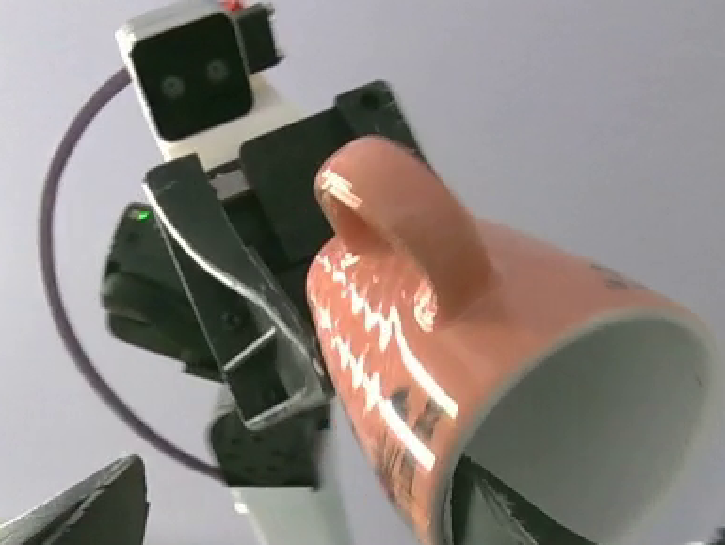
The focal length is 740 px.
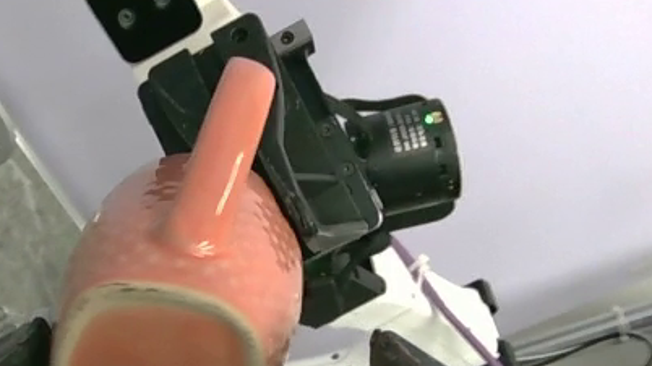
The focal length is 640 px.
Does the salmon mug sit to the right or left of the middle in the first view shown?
Right.
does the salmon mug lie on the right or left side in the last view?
Left.
